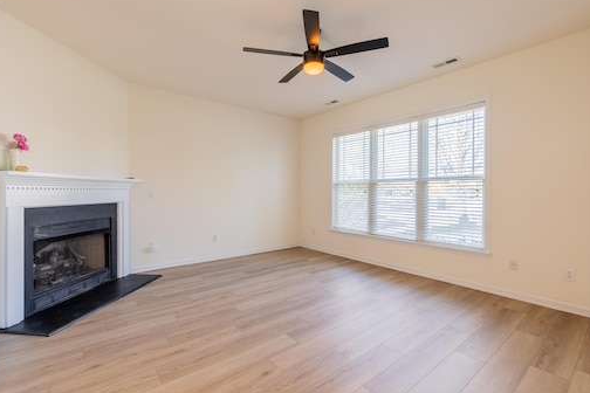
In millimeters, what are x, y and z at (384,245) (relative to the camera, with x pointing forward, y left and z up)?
(4351, -1384, -748)

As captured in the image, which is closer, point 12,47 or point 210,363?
point 210,363

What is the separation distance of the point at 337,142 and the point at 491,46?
102 inches

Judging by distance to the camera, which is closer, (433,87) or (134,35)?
(134,35)

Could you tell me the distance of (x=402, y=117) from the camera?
4.05 m

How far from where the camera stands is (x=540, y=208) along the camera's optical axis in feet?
9.67

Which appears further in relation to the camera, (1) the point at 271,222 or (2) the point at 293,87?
(1) the point at 271,222

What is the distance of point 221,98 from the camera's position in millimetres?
4438

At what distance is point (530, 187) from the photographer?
9.84 feet

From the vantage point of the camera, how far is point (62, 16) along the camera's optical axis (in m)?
2.36

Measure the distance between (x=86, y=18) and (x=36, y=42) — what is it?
665mm

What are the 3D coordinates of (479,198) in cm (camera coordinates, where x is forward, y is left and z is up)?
(337, -219, -2)

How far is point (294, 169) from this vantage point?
576cm

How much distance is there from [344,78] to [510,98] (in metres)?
1.87

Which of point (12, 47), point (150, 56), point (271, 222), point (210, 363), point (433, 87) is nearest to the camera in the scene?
point (210, 363)

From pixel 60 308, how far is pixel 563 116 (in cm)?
525

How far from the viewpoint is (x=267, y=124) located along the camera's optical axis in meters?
5.28

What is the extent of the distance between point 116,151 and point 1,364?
2528mm

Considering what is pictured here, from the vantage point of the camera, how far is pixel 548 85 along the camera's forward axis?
2.87 meters

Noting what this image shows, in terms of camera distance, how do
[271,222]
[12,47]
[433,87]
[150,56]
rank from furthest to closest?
[271,222] > [433,87] > [150,56] > [12,47]

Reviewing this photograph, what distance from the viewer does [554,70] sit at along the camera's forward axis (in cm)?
282

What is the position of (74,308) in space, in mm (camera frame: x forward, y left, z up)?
(2633, 2144, -1082)

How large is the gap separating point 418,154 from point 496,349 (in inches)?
98.3
